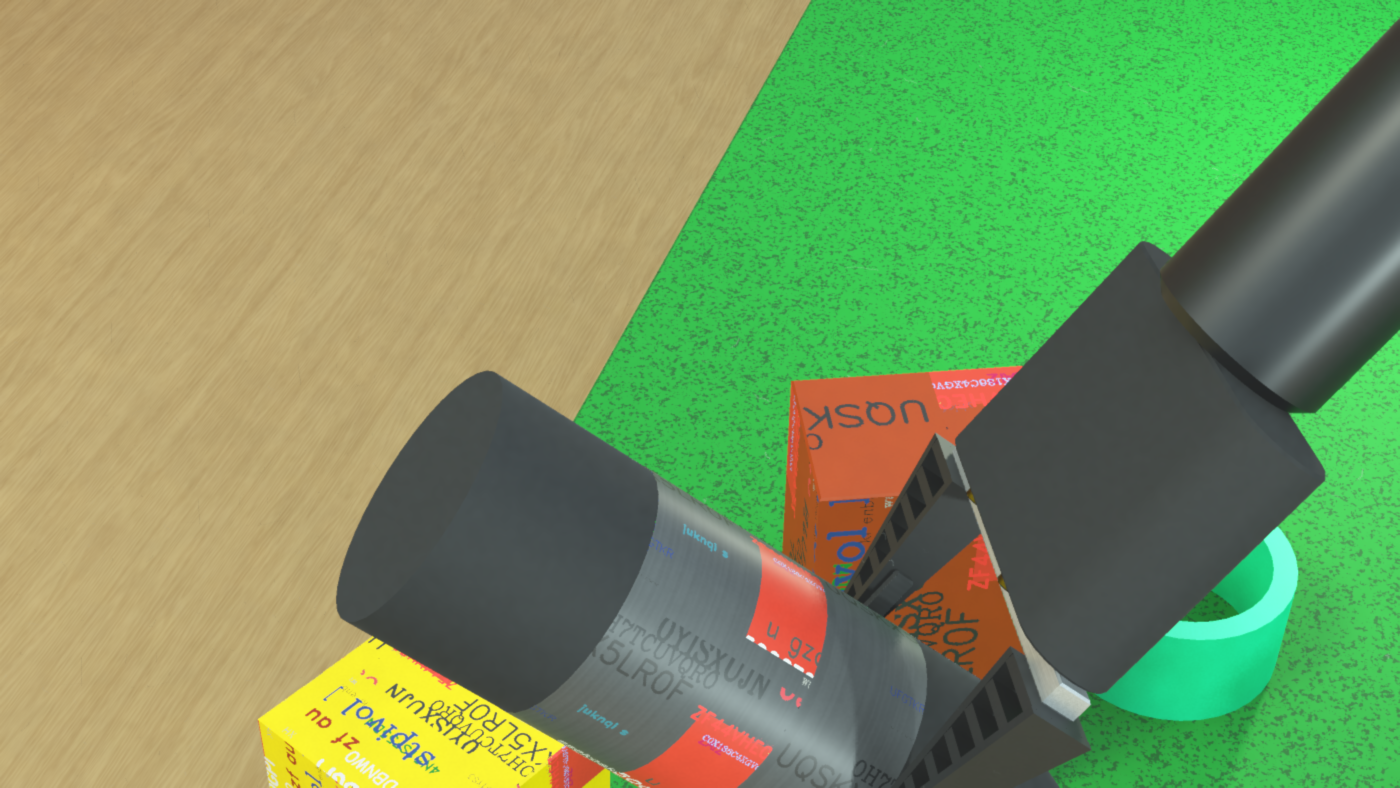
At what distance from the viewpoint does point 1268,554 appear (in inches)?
35.38

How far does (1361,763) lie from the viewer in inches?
34.33

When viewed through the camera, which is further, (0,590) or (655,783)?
(0,590)

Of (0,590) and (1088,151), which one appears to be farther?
(0,590)

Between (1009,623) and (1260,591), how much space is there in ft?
0.557

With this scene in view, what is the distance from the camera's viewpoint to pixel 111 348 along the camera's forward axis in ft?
7.237

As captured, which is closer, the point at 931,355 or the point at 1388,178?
the point at 1388,178

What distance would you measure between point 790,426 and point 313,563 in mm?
1240

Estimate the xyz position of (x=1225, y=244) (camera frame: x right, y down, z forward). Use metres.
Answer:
(0.104, -0.030, 0.429)

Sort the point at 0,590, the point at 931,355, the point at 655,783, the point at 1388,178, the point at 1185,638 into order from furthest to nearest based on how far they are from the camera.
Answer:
1. the point at 0,590
2. the point at 931,355
3. the point at 1185,638
4. the point at 655,783
5. the point at 1388,178

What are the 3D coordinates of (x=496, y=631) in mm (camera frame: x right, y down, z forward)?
(-41, 47, 430)

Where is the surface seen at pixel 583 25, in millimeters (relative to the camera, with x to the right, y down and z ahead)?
(-146, -463, 2711)

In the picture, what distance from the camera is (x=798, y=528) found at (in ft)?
2.616

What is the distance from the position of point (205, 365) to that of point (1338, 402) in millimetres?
1400

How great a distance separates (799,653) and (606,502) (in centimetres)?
5.4

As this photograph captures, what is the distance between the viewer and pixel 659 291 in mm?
1107

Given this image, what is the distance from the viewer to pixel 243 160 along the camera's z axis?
247.1 centimetres

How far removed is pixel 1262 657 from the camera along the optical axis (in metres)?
0.880

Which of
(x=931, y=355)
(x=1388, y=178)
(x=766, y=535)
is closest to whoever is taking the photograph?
(x=1388, y=178)

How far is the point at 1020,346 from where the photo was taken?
3.530 ft

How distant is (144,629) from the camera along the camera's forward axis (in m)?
1.905

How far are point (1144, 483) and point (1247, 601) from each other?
1.733ft

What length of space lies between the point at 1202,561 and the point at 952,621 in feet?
1.234
